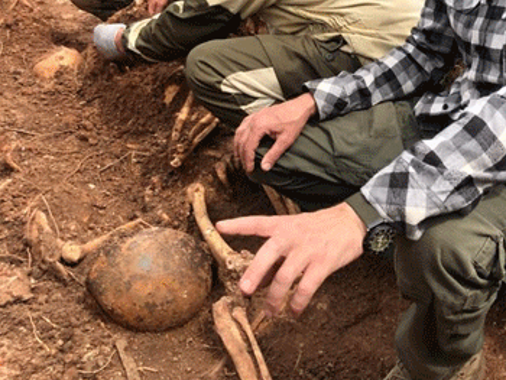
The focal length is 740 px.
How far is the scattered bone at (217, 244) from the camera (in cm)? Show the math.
Edge pixels: (195, 182), (240, 277)
Actual size ~ 41.6 cm
Size in the image = sqrt((240 - 195)**2 + (277 - 182)**2) = 105 px
Depth = focal length * actual size / size in the image = 740 * 41.6 / 105 = 293.2 cm
